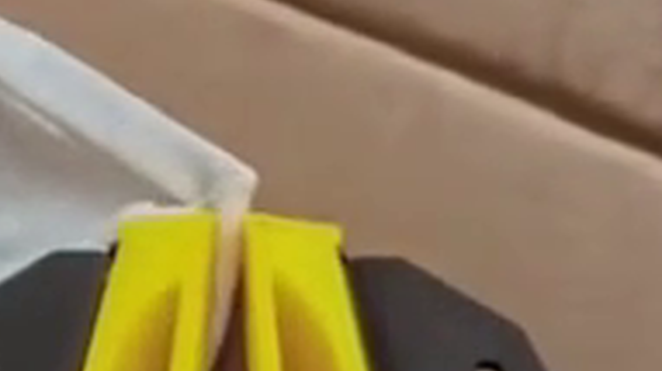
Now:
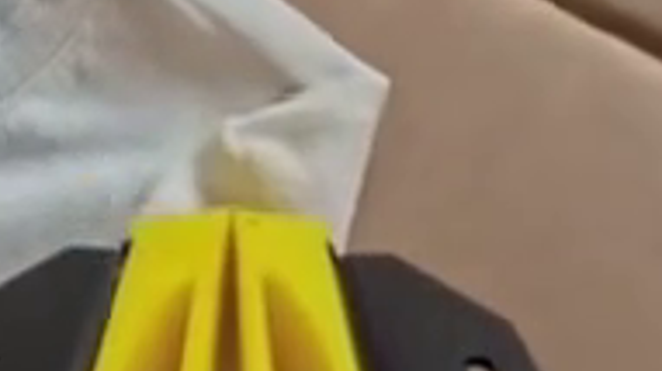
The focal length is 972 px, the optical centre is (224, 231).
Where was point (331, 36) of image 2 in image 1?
[175, 119]
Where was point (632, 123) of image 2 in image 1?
[465, 162]
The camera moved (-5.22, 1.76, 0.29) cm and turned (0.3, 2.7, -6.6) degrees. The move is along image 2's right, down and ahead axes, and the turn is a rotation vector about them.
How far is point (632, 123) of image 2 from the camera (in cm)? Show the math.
In image 1: (465, 162)
Lens distortion: too large to triangulate
Depth ≈ 22.7 cm
